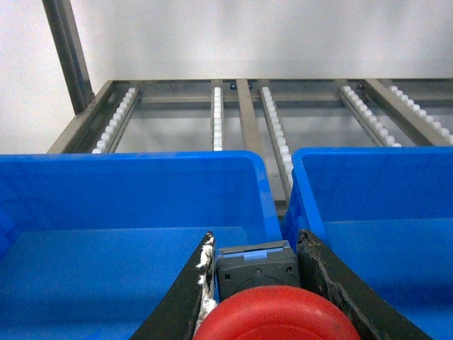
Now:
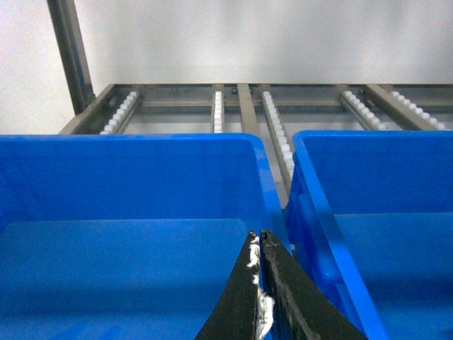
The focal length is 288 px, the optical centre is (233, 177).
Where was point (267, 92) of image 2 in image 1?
[266, 88]
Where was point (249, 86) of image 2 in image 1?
[248, 81]
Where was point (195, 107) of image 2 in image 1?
[194, 103]
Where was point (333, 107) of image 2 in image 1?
[332, 102]
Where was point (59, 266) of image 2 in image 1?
[72, 276]
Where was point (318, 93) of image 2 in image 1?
[316, 88]
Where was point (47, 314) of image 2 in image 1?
[64, 323]
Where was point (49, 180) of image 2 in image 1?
[58, 194]
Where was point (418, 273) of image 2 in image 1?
[407, 279]
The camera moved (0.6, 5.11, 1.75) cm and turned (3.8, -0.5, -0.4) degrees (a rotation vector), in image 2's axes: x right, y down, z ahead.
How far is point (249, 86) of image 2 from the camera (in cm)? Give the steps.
Same point in image 1: (248, 81)
Lens distortion: small
Corrected for the turn = (248, 81) rotated by (-3.8, 0.5, 0.4) degrees = (251, 102)
Shift in y = 102 − 86 = 16 px
Pixels from centre = 102 − 177 = -75 px
Depth = (focal length × move down − pixels from centre × move ahead) ÷ shift = (288 × 5.11 − (-75) × 1.75) ÷ 16 = (1471.68 − (-131.25)) ÷ 16 = 1602.93 ÷ 16 = 100.2 cm
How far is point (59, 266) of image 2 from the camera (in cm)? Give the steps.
Same point in image 1: (72, 276)
Lens distortion: small
Corrected for the turn = (72, 276) rotated by (-3.8, 0.5, 0.4) degrees = (70, 296)
Shift in y = 296 − 266 = 30 px
Pixels from centre = 296 − 177 = 119 px
Depth = (focal length × move down − pixels from centre × move ahead) ÷ shift = (288 × 5.11 − 119 × 1.75) ÷ 30 = (1471.68 − 208.25) ÷ 30 = 1263.43 ÷ 30 = 42.1 cm
